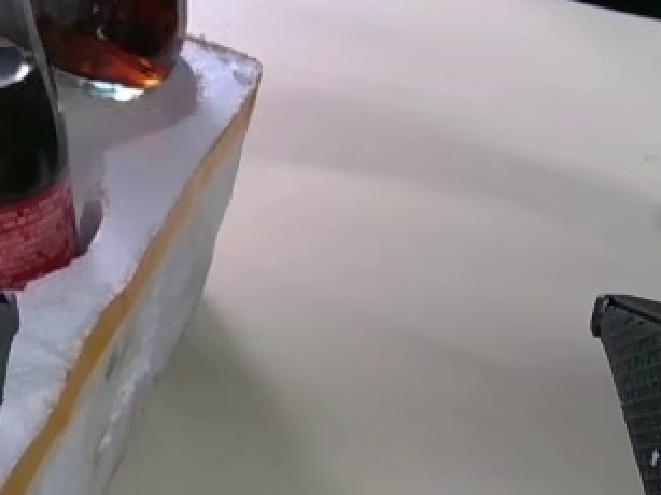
depth check: the spot at pixel 54,276 vs the spot at pixel 308,453, which is farther
A. the spot at pixel 308,453
B. the spot at pixel 54,276
-> A
camera to the spot at pixel 138,143 distance pls
A. 71.3 centimeters
B. 50.3 centimeters
C. 24.9 centimeters
D. 35.4 centimeters
-> C
Please report the distance between the lens and the spot at pixel 188,242.
A. 51.0 centimeters
B. 26.7 centimeters
-> B
What's the distance from my viewpoint to the spot at pixel 106,22?
A. 26.3 centimeters
B. 44.3 centimeters
-> A
what is distance of the spot at pixel 186,136 to the camera
A. 55.3 centimeters
B. 119.8 centimeters
C. 25.5 centimeters
D. 11.8 centimeters
-> C
need distance the spot at pixel 138,143 to the spot at pixel 197,147
-> 1.8 centimeters
